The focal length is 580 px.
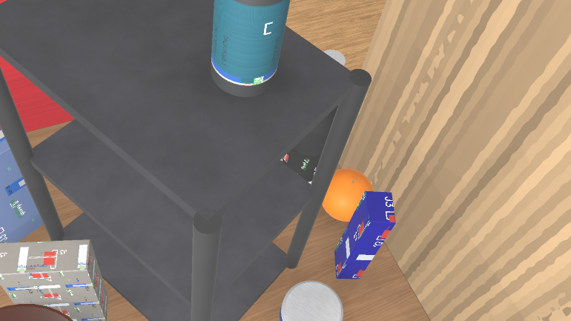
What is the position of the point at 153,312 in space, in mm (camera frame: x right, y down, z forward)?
(-176, 202, 779)

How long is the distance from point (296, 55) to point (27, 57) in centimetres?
22.3

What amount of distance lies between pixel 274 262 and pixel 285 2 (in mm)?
501

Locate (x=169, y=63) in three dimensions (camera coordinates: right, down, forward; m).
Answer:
(-0.098, -0.082, 0.493)

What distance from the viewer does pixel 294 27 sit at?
2.257 metres

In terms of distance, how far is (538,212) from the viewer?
87.1 centimetres

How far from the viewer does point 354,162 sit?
1383 mm

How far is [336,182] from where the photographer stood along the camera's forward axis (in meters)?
0.864

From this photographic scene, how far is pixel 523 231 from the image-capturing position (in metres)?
0.913

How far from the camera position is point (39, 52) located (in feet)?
1.574

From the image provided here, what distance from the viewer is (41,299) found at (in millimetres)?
684

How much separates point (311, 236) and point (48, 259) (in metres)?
0.392

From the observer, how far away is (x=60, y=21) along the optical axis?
19.71 inches

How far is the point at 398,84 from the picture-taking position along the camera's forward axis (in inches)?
43.76

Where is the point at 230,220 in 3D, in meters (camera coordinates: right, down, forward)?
(-0.061, 0.066, 0.645)

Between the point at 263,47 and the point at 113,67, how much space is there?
13.3cm

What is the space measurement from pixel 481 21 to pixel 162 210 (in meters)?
0.549

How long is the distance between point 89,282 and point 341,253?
347mm
